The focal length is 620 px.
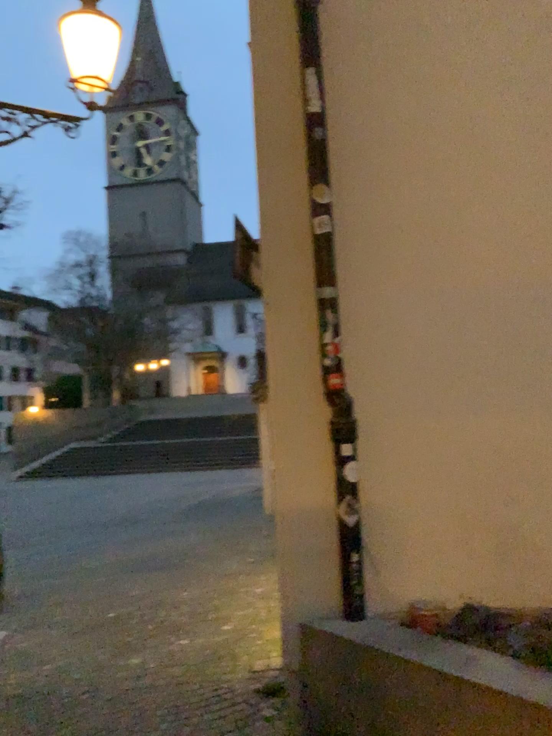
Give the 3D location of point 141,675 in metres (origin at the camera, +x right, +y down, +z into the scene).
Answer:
(-0.85, 2.00, 3.89)

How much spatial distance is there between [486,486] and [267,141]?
191 cm

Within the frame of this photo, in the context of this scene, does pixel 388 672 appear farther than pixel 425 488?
No

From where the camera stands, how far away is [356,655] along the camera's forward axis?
8.12 feet

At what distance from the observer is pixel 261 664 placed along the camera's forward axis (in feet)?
12.5

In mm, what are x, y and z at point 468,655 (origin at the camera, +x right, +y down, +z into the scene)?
(711, 1084, 2256)

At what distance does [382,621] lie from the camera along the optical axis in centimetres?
267

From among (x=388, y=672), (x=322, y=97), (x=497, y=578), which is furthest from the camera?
(x=322, y=97)

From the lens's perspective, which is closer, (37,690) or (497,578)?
(497,578)

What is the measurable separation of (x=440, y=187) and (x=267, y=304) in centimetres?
97

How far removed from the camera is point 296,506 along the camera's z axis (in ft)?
9.18

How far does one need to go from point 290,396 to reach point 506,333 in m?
1.02

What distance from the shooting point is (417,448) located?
9.19 ft

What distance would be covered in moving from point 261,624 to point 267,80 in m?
3.65

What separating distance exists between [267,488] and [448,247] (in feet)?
4.56

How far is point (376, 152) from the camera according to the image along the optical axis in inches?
114

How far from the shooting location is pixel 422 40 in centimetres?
290

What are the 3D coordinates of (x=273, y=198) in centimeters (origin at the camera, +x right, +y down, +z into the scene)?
(-1, -77, 292)

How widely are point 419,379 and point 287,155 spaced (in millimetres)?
1218

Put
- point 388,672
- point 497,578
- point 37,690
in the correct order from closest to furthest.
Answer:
point 388,672 → point 497,578 → point 37,690

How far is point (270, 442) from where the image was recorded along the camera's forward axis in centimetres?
283

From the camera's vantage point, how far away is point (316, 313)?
281 cm

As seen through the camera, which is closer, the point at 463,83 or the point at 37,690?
the point at 463,83
